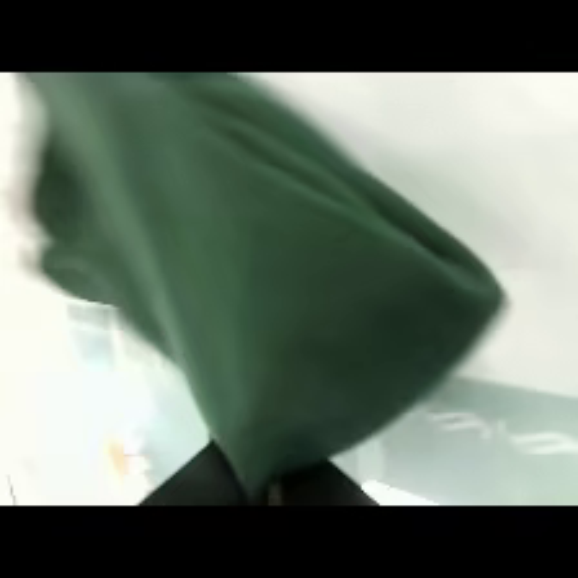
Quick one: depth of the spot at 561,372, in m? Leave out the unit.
0.194
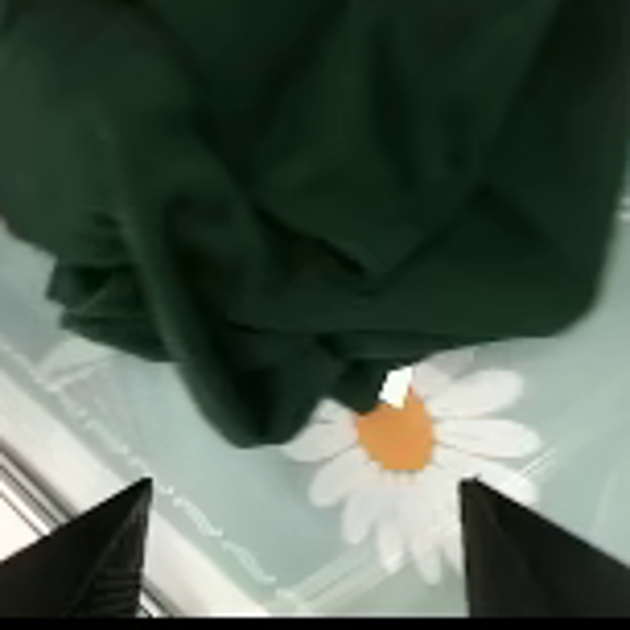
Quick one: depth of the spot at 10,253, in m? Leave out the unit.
0.495
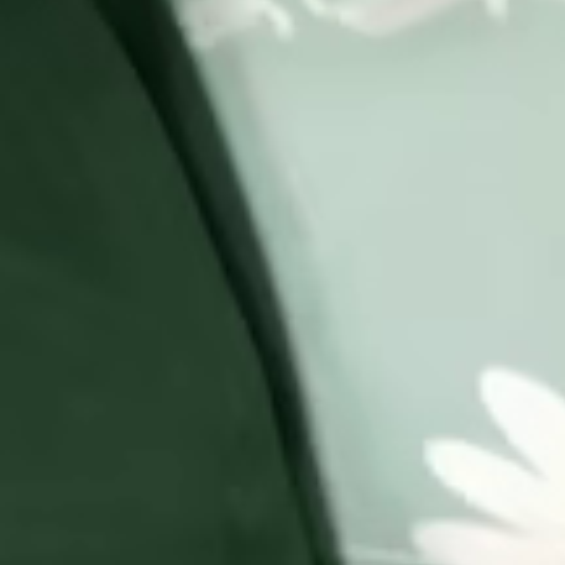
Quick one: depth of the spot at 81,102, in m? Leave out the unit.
0.225
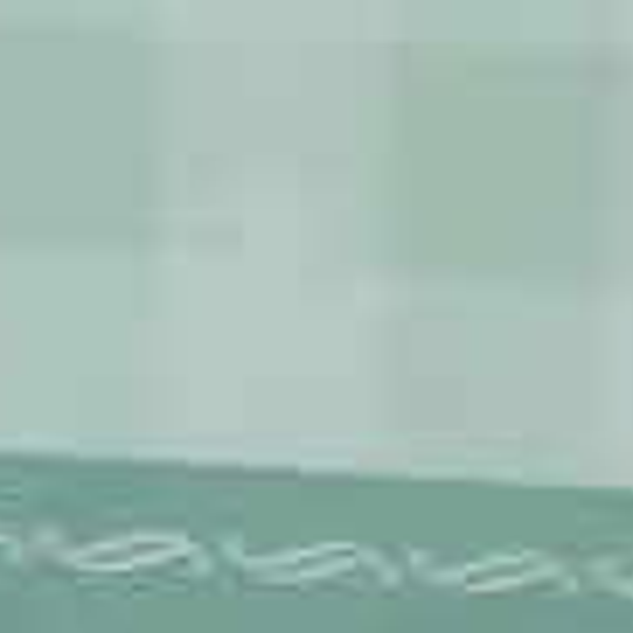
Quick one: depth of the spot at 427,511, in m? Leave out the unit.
0.312
